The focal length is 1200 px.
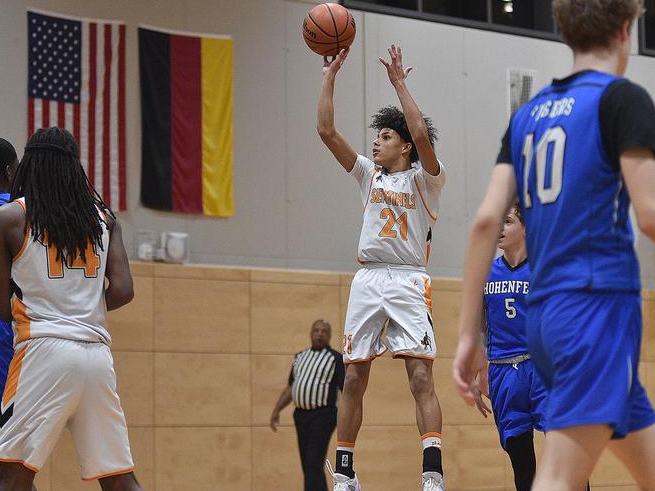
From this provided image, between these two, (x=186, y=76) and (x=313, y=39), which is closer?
(x=313, y=39)

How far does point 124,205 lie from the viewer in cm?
1395

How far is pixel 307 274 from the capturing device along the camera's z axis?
585 inches

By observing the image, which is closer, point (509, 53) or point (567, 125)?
point (567, 125)

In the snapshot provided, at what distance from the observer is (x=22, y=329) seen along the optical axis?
5359 millimetres

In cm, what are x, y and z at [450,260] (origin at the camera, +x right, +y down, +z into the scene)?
(164, 20, 1598)

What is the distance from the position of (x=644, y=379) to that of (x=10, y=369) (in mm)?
13170

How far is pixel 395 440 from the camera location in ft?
49.6

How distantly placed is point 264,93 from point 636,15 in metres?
11.5

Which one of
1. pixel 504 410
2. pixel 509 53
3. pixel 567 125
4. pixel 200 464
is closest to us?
pixel 567 125

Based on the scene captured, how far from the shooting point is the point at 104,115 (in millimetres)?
14002

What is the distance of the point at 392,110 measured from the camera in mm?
8106

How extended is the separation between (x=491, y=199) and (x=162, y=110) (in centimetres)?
1098

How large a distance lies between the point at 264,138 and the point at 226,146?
1.73 ft

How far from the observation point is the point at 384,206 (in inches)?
307

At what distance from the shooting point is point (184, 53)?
1456cm

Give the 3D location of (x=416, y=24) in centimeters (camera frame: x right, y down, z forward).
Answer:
(119, -296, 1611)

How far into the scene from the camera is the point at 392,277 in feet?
25.4

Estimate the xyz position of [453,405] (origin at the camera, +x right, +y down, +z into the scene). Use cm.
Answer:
(164, 208, 1559)

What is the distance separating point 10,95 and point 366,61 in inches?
182

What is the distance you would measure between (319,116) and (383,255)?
1002mm

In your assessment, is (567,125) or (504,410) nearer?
(567,125)

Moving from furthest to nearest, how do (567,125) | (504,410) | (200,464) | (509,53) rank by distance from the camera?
(509,53) → (200,464) → (504,410) → (567,125)
